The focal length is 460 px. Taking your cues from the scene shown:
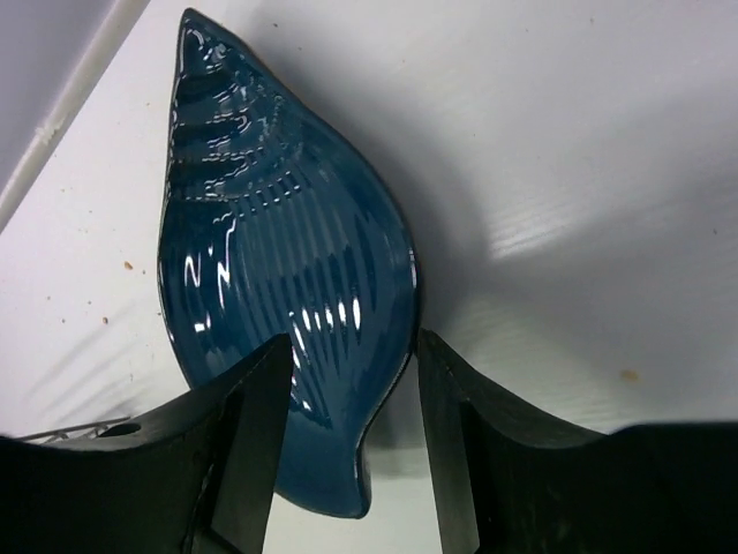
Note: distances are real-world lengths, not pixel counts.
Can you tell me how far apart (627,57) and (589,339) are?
0.275 feet

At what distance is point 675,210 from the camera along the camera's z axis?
0.126m

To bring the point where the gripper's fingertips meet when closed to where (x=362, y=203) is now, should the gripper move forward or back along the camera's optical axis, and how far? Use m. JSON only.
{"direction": "forward", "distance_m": 0.021}

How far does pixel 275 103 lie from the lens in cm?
18.7

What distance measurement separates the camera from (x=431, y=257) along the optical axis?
0.175 metres

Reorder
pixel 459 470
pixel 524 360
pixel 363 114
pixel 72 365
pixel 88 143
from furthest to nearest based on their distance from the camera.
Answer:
pixel 72 365, pixel 88 143, pixel 363 114, pixel 524 360, pixel 459 470

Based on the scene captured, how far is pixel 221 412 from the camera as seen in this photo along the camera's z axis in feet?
0.269

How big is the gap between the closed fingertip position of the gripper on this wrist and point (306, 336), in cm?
4.9

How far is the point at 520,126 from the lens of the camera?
14.7cm

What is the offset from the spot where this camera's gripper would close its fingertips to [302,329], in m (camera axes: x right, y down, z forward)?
(-0.024, 0.002, 0.045)

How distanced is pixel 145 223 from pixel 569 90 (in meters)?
0.266

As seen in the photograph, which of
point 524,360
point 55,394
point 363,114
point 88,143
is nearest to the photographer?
point 524,360

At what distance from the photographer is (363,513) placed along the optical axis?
0.183 metres

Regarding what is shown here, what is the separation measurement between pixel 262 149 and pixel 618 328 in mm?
152

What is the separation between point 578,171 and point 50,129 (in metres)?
0.421

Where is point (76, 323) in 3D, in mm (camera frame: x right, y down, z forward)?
(-262, 39, 401)

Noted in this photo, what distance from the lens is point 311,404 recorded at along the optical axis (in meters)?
0.195

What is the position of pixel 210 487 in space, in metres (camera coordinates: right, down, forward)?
(-0.026, 0.033, 0.073)

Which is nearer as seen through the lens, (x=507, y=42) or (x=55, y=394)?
(x=507, y=42)

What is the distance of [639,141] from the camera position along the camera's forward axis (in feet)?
0.420

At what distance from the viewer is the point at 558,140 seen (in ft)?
0.462

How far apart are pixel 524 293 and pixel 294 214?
96mm

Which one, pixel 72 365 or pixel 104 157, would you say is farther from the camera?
pixel 72 365

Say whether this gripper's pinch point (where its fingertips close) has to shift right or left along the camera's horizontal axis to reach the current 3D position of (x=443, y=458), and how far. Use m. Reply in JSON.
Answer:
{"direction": "right", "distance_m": 0.021}

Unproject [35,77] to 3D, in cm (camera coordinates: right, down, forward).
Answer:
(-25.1, -15.1, 33.7)

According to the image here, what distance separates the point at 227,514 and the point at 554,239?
0.121 metres

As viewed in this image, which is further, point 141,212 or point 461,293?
point 141,212
